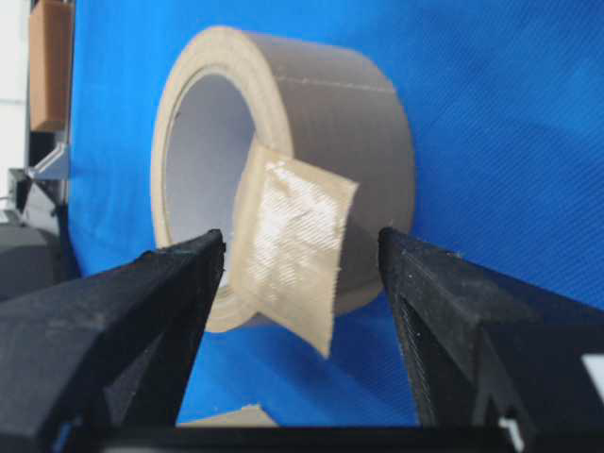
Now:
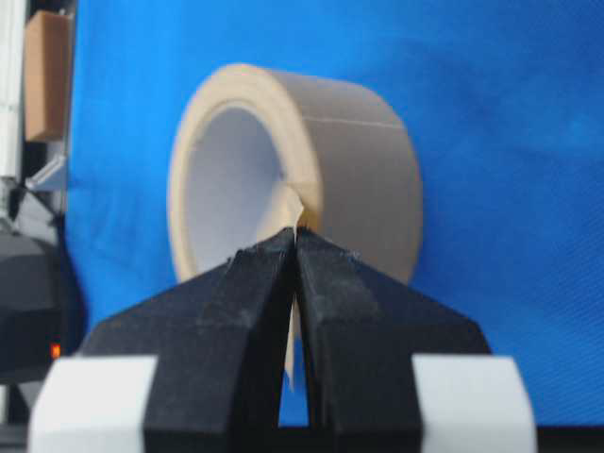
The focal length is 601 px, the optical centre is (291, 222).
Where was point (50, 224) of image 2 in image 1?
[53, 213]
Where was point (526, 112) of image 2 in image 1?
[523, 65]
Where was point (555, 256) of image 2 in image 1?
[557, 224]
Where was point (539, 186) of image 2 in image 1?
[539, 147]
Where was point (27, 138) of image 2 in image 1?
[32, 128]
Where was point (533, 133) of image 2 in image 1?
[532, 88]
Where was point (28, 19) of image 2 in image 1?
[33, 7]
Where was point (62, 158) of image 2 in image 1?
[64, 146]
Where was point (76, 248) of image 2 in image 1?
[78, 238]
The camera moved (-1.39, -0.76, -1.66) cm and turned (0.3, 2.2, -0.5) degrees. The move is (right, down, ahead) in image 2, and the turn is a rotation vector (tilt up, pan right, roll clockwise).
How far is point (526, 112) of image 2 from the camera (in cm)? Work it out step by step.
Match in image 1: (523, 65)
Lens distortion: small
With the camera's turn undone = (523, 65) rotated by (-0.3, -2.2, 0.5) degrees = (498, 72)
Parallax in y = 72 − 112 = -40 px
Pixels from centre = 72 − 222 = -150 px
Depth = (focal length × move down − pixels from centre × move ahead) ÷ parallax = (601 × (-0.76) − (-150) × (-1.66)) ÷ (-40) = (-456.76 − 249) ÷ (-40) = -705.76 ÷ (-40) = 17.6 cm
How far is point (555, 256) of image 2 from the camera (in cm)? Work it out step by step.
Match in image 1: (557, 224)
Lens distortion: small
With the camera's turn undone = (557, 224) rotated by (-0.3, -2.2, 0.5) degrees = (530, 229)
Parallax in y = 229 − 256 = -27 px
Pixels from centre = 229 − 222 = 7 px
Depth = (focal length × move down − pixels from centre × move ahead) ÷ parallax = (601 × (-0.76) − 7 × (-1.66)) ÷ (-27) = (-456.76 − (-11.62)) ÷ (-27) = -445.14 ÷ (-27) = 16.5 cm
